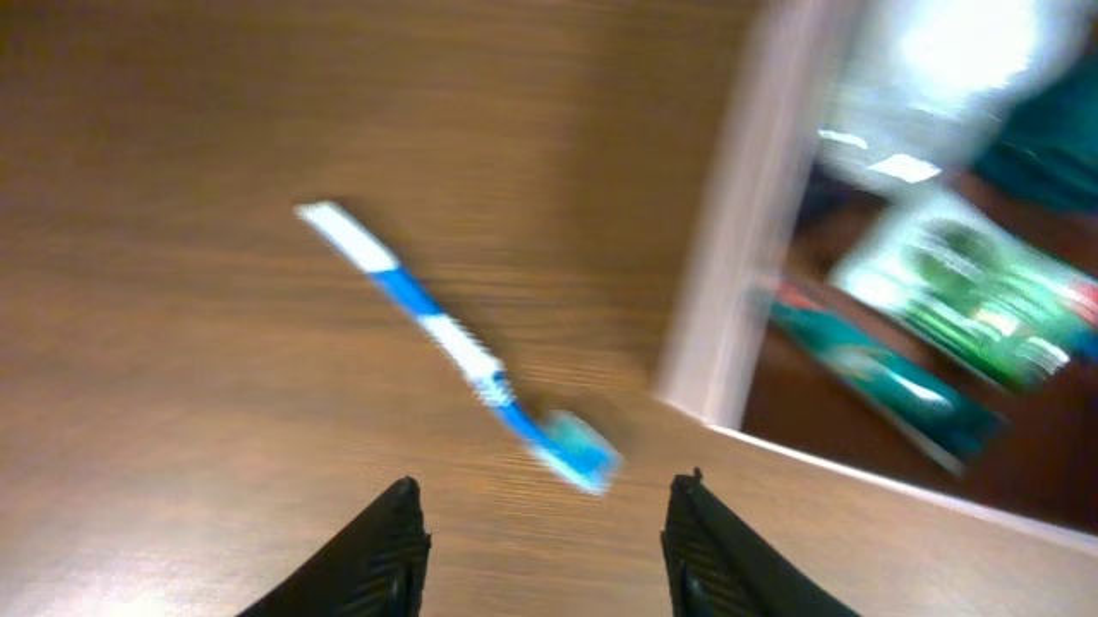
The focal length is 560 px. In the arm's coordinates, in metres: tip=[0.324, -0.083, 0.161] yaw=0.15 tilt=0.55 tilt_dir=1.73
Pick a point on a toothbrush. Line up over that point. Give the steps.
Toothbrush: pixel (567, 443)
Spot straight below the gripper: (549, 414)
Error right in the image ~ 0.009 m
Error up in the image ~ -0.014 m
Image right, in the arm's axes = (cos(yaw), sin(yaw)) = (cos(0.15), sin(0.15)) = (0.989, 0.149)
Image up, in the arm's axes = (-sin(yaw), cos(yaw)) = (-0.149, 0.989)
Move = error right * image right + error up * image up = 0.009 * (0.989, 0.149) + (-0.014) * (-0.149, 0.989) = (0.011, -0.013) m
New position = tip + move = (0.324, -0.083) + (0.011, -0.013) = (0.335, -0.096) m
Distance to move = sqrt(0.011**2 + (-0.013)**2) = 0.017 m
Already lined up (within 0.02 m)? 0.017 < 0.02, so yes
